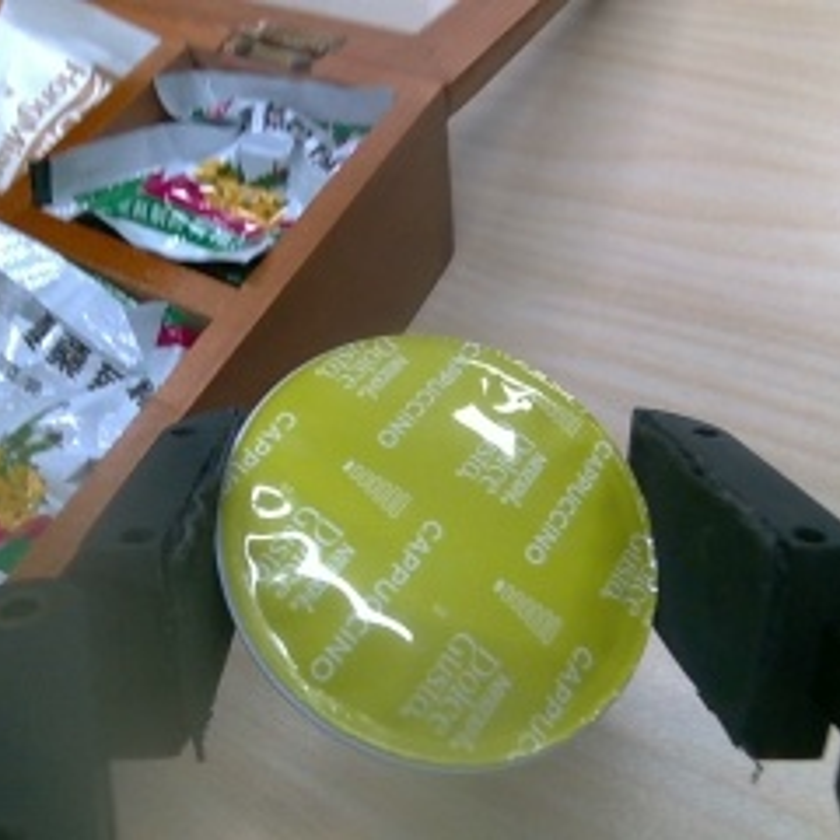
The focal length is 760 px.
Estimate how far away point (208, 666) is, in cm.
8.2
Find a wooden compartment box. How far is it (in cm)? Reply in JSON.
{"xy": [337, 288], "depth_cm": 15.0}
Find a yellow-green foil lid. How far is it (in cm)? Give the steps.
Position in the image: (435, 551)
Edges: (222, 553), (649, 553)
Apparent span = 649 - 222 = 427 px
Real span ≈ 4.9 cm
Distance from the camera = focal length × real span / apparent span = 760 × 4.9 / 427 = 8.7 cm
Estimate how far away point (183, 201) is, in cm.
15.3
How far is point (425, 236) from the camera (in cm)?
17.6
